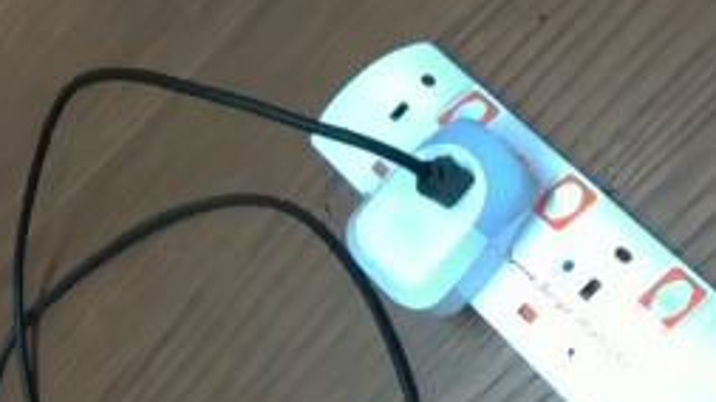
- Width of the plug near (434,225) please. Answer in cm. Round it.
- Somewhere near 7 cm.
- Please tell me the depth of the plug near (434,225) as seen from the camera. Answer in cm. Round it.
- Approximately 33 cm.
